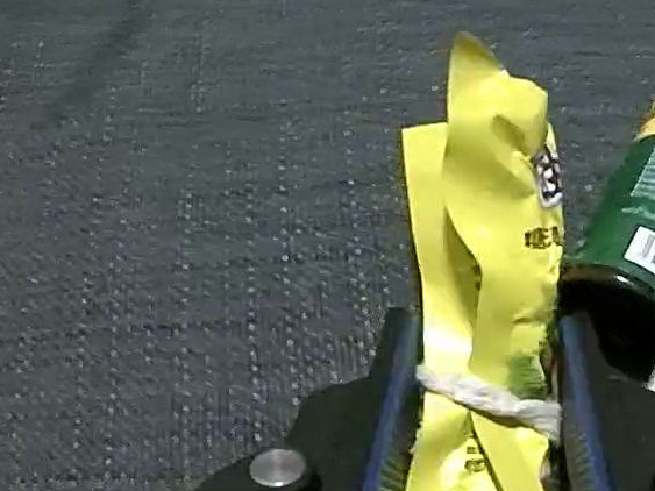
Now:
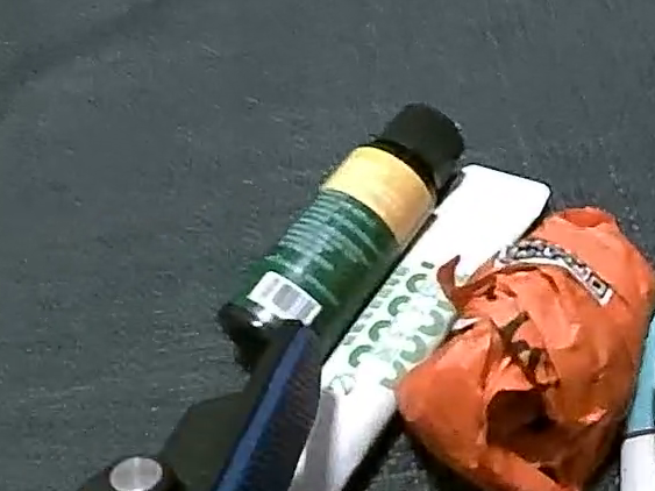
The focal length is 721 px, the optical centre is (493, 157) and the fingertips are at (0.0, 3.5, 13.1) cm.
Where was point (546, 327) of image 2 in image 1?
out of view
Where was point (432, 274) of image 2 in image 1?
out of view
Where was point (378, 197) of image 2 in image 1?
out of view
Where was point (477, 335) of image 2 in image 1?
out of view
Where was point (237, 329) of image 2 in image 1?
[586, 292]
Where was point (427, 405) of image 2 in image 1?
out of view
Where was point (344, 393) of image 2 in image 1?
out of view
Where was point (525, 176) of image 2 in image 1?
out of view
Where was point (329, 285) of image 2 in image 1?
out of view
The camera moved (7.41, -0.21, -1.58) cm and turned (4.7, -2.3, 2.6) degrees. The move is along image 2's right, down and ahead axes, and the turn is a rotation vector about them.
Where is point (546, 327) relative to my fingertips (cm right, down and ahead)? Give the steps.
Match in image 1: out of view, so can't triangulate
Depth by eye ≈ 11.0 cm
Right of the camera = (x - centre x) * depth / focal length = (546 - 493) * 11.0 / 721 = 0.8 cm
Down from the camera = (y - centre y) * depth / focal length = (327 - 157) * 11.0 / 721 = 2.6 cm
From the fingertips = (right, down, depth) - fingertips = (0.8, 2.6, 11.0) - (0.0, 3.5, 13.1) = (0.8, -0.9, -2.1) cm
Between the fingers? maybe
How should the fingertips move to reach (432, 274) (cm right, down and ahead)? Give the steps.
Match in image 1: out of view, so can't triangulate
Depth by eye ≈ 15.2 cm
Right of the camera = (x - centre x) * depth / focal length = (432 - 493) * 15.2 / 721 = -1.3 cm
Down from the camera = (y - centre y) * depth / focal length = (274 - 157) * 15.2 / 721 = 2.5 cm
From the fingertips = (right, down, depth) - fingertips = (-1.3, 2.5, 15.2) - (0.0, 3.5, 13.1) = (-1.3, -1.0, 2.1) cm
Between the fingers? no
